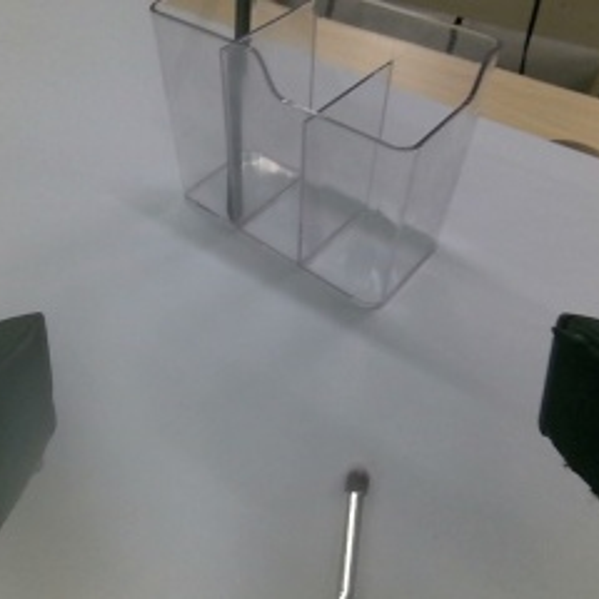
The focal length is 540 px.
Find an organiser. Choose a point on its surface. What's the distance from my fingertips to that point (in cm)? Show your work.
Where the fingertips would meet: pixel (291, 330), depth ≈ 11.2 cm
Organiser: pixel (325, 113), depth ≈ 20.4 cm
Forward = object depth - fingertip depth = 20.4 - 11.2 = 9.2 cm
Right of the fingertips ≈ 2.0 cm
Down from the fingertips ≈ -7.6 cm
Distance = sqrt(forward^2 + right^2 + down^2) = sqrt(9.2^2 + 2.0^2 + (-7.6)^2) = 12.1 cm
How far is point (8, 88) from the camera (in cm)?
38.1
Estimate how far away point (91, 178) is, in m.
0.311
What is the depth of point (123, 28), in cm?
43.0
